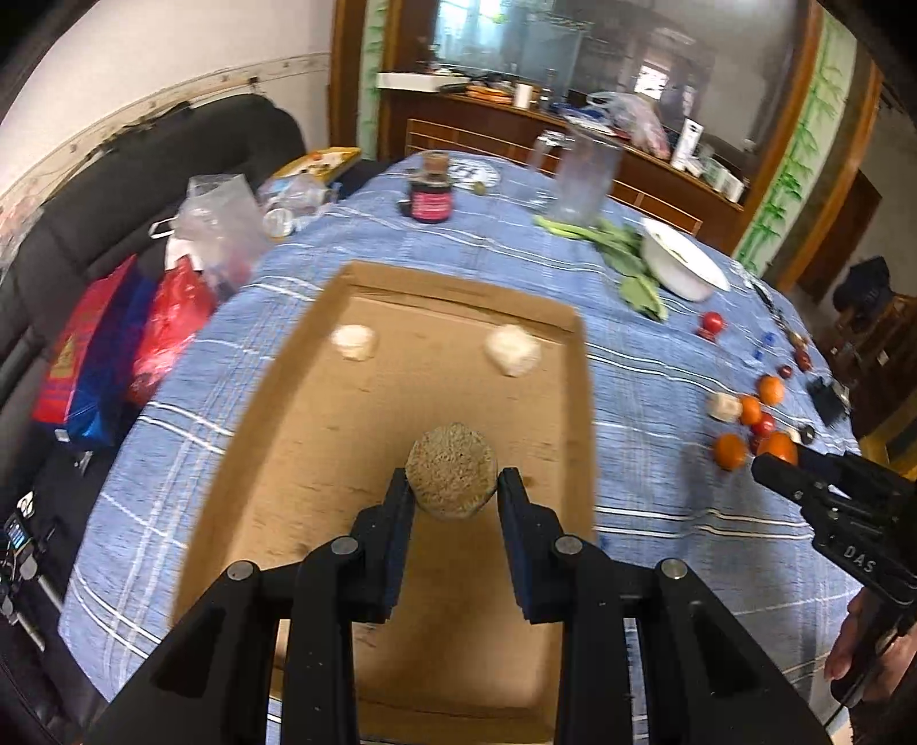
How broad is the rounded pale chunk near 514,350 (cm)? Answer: Approximately 4.1 cm
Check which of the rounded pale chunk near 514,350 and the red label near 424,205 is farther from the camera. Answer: The red label
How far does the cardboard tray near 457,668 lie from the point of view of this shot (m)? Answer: Approximately 0.145 m
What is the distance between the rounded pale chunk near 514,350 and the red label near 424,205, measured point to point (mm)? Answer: Approximately 244 mm
